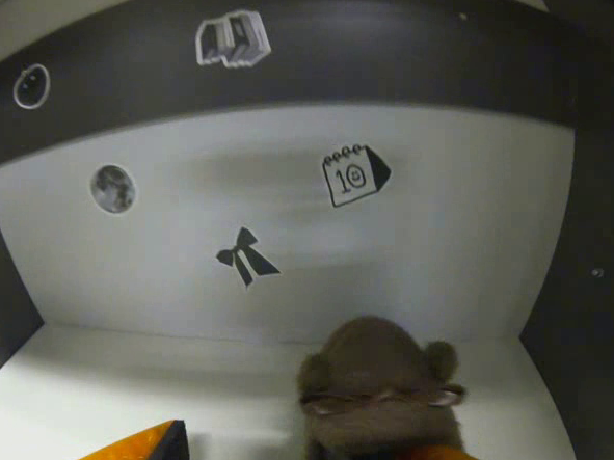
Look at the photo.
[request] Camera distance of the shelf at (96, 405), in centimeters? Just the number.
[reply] 17.8
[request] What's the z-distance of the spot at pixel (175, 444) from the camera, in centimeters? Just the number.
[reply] 10.2
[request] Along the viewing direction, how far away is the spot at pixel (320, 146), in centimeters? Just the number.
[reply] 19.6
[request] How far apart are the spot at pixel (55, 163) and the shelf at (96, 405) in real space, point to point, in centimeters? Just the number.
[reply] 21.9
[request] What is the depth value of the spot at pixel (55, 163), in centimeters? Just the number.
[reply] 19.9
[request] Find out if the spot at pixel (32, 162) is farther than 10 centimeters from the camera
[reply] Yes.
